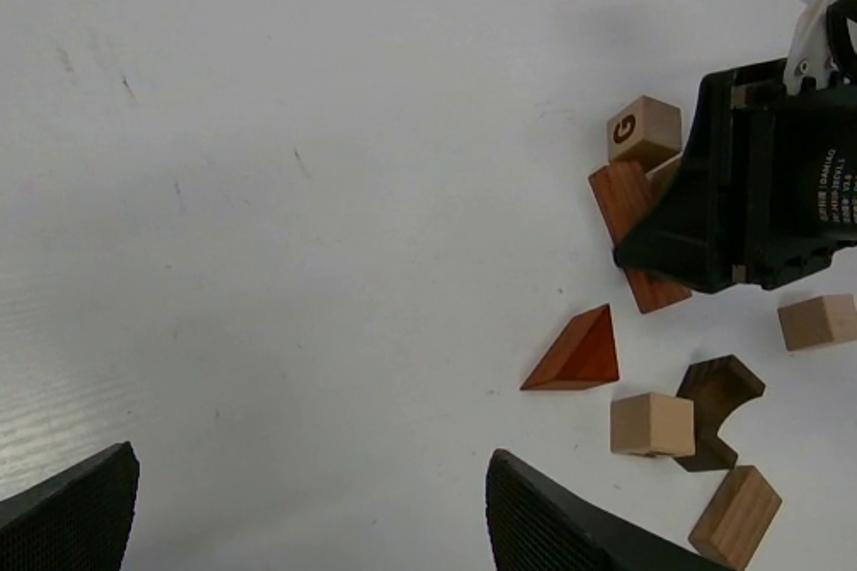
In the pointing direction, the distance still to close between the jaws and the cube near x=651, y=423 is 122 millimetres.
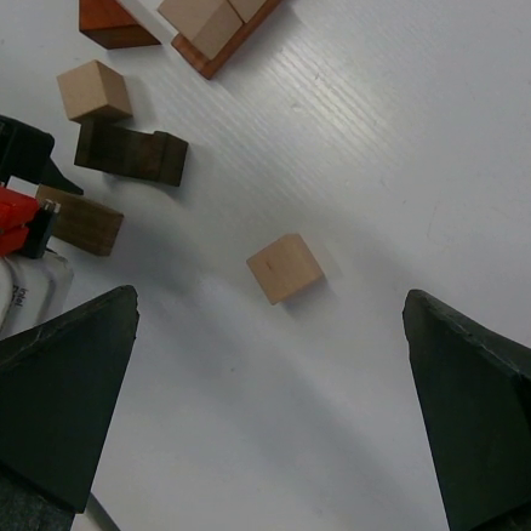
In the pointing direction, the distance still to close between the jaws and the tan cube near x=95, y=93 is 171 millimetres.
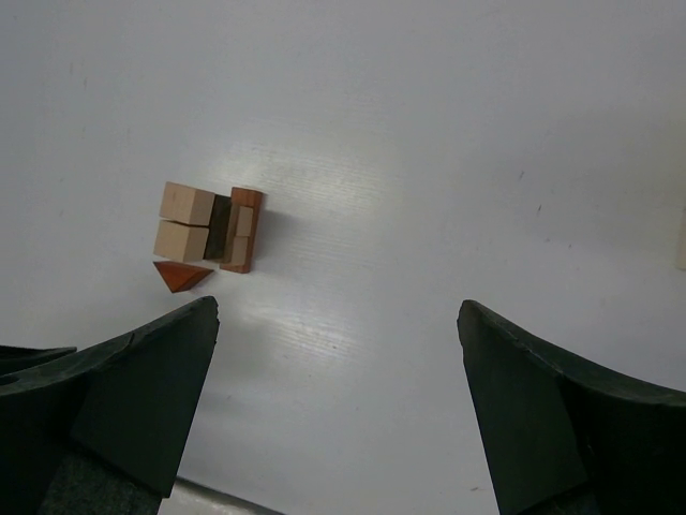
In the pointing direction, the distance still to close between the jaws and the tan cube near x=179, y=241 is 146 millimetres.
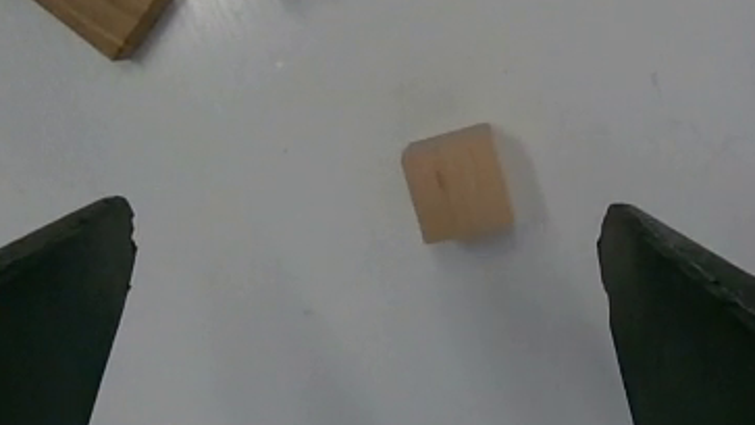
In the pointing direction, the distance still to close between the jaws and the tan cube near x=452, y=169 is 72 millimetres.
